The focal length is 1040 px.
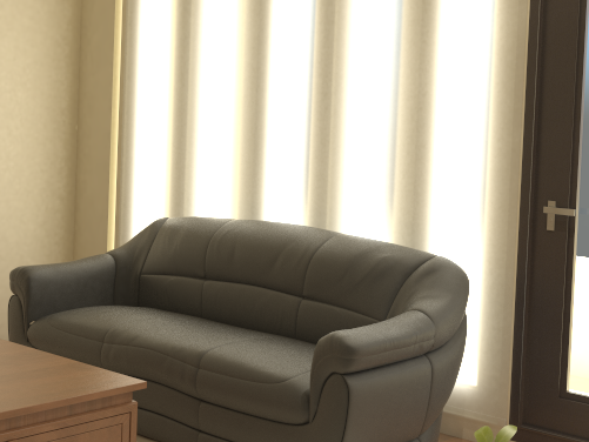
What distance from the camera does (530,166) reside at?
14.9 feet

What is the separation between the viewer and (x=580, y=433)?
4.46m

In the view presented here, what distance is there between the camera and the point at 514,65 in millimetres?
4548

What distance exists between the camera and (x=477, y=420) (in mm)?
4779

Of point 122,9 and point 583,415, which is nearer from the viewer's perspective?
point 583,415

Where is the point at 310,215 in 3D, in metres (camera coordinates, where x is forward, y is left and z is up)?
(5.44, -0.09, 0.03)

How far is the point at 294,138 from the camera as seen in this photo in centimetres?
550

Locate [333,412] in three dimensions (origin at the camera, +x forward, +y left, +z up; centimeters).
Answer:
(400, -15, -72)

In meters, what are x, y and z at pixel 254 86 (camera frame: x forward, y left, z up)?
(5.69, 0.21, 0.73)

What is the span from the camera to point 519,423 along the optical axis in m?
4.64

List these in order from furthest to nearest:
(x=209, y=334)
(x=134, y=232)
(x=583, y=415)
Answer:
(x=134, y=232), (x=209, y=334), (x=583, y=415)

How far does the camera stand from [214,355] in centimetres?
449

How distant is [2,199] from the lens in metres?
6.52

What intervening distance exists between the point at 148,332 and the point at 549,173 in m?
1.95

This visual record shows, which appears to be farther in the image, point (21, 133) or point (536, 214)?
point (21, 133)

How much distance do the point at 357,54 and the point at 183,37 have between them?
1325mm

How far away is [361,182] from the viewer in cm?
519

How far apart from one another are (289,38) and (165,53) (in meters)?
1.01

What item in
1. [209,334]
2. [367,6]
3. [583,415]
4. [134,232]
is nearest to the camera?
[583,415]

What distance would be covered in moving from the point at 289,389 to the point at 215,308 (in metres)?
1.22

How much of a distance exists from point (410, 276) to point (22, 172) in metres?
2.99

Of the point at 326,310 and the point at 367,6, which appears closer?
the point at 326,310

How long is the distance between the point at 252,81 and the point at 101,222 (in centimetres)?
159
